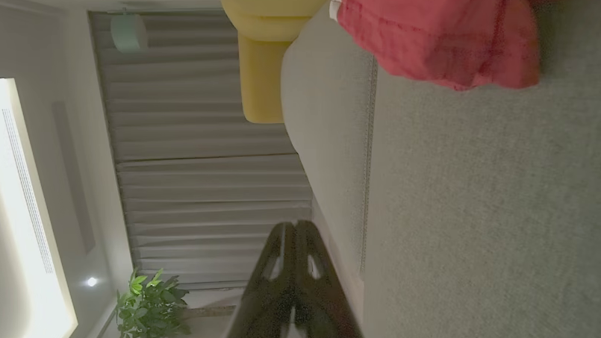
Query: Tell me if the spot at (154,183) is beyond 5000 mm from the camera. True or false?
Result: false
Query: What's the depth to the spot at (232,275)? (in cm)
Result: It's 418.5 cm away.
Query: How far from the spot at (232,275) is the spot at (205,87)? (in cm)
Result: About 210.3 cm, straight-line.
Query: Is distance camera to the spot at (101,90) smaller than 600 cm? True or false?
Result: true
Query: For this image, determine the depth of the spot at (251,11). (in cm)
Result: I'd estimate 143.5 cm.
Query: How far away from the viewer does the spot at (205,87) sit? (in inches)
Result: Depth: 145.2 in.
